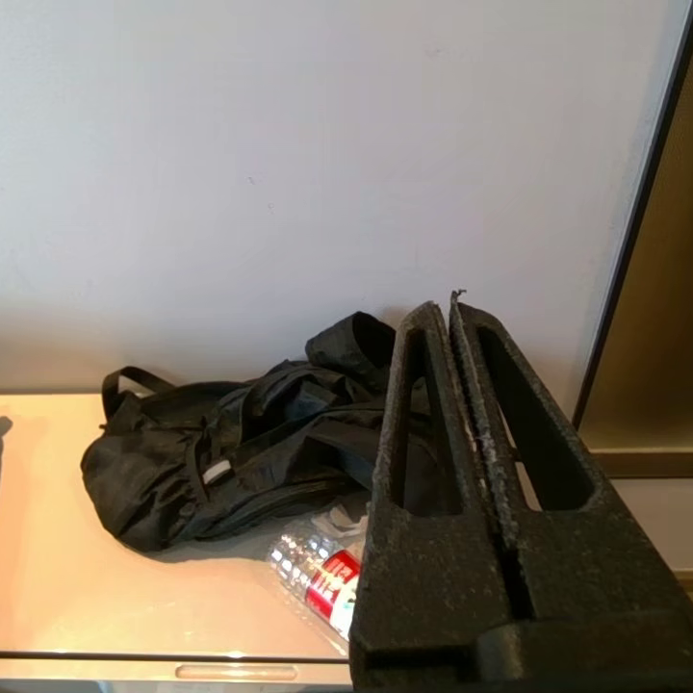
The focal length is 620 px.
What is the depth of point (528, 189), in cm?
60.6
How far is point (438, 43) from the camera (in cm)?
51.0
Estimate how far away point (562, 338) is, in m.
0.759
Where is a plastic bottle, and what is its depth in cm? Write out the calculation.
Location: (315, 564)
Edge pixels: (301, 601), (345, 547)
Span in pixels = sqrt((345 - 301)^2 + (601 - 547)^2) = 70 px
Physical span: about 7.1 cm
Depth = focal length * physical span / span in pixels = 620 * 7.1 / 70 = 62.9 cm
